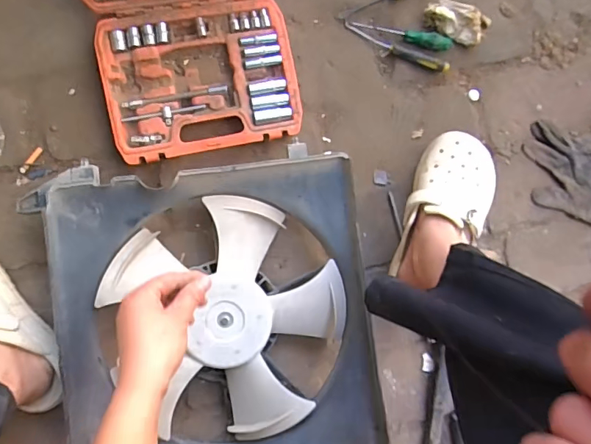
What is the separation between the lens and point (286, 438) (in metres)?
0.585

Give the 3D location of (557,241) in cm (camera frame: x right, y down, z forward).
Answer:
(39.8, 3.0, 70.2)

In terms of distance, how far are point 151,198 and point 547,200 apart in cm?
57.2

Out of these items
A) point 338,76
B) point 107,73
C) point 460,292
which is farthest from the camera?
point 338,76

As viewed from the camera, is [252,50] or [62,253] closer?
[62,253]

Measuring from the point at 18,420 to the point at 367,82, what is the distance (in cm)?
65.4

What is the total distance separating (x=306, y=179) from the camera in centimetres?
59.6

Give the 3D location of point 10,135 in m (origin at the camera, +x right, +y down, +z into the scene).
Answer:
(-0.374, -0.113, 0.606)

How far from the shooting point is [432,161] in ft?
2.052

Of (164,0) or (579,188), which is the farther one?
(579,188)

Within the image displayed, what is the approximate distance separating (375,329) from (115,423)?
0.406 m

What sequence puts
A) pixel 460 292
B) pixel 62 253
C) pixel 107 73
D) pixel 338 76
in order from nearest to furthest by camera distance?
pixel 460 292, pixel 62 253, pixel 107 73, pixel 338 76

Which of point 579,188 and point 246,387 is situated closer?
point 246,387

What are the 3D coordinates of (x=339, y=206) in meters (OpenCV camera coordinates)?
(0.057, -0.019, 0.592)

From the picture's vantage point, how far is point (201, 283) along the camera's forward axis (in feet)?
1.504

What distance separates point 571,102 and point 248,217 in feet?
1.765

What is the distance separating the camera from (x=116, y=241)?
0.581 m

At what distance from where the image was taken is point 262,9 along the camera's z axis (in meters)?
0.628

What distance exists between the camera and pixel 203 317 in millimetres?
573

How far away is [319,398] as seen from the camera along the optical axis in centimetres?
59.9

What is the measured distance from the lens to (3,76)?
1.980ft

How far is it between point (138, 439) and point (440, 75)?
60.7 centimetres

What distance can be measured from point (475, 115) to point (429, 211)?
0.724ft
